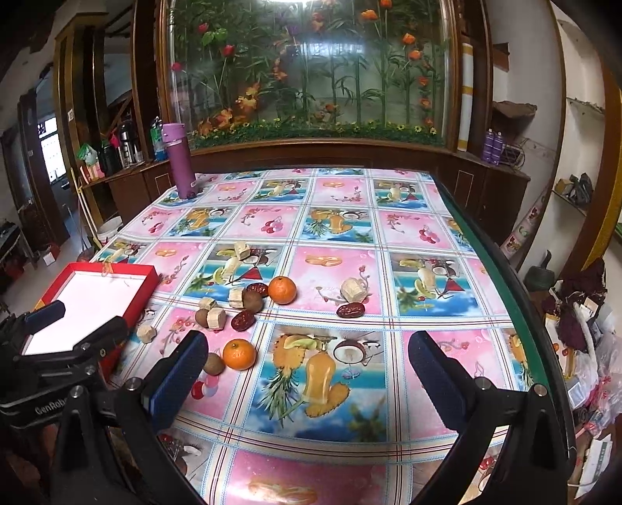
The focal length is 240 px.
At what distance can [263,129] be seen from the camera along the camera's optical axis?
126.5cm

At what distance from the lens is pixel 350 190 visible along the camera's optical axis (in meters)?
0.549

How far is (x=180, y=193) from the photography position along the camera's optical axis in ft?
1.907

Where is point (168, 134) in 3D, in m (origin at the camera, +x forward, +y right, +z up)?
(0.472, -0.357, 0.329)

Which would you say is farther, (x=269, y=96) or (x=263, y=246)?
(x=269, y=96)

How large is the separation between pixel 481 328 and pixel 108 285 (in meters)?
0.568

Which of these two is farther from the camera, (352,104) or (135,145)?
(135,145)

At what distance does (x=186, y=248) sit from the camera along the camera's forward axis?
1.290 ft

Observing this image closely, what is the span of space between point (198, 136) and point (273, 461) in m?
1.650

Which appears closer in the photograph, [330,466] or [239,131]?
[330,466]

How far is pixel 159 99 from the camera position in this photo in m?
1.053

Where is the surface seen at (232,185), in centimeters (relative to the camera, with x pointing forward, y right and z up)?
(62.5, -21.3, 21.7)

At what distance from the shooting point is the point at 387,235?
0.400 meters

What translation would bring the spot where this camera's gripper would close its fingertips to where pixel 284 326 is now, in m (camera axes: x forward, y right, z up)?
(0.132, -0.027, -0.035)

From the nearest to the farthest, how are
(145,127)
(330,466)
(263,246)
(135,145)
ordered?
(330,466) < (263,246) < (145,127) < (135,145)

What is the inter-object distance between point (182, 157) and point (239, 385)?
0.578m

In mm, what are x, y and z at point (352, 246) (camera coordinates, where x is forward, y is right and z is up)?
(374, 69, 25)

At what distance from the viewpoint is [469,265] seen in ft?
1.080

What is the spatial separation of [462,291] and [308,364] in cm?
23.2

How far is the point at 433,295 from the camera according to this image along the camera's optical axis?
28.5 centimetres

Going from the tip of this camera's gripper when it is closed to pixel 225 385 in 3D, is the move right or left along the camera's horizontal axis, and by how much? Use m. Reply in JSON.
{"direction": "left", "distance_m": 0.082}

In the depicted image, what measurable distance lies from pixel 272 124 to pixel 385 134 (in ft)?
2.200

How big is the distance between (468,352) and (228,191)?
2.056 feet

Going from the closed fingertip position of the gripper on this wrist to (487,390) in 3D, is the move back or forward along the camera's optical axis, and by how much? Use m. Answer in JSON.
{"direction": "back", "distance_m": 0.075}

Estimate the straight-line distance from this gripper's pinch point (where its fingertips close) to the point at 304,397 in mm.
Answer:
108

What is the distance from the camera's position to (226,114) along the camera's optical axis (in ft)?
3.848

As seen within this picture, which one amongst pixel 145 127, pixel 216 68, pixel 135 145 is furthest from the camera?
pixel 135 145
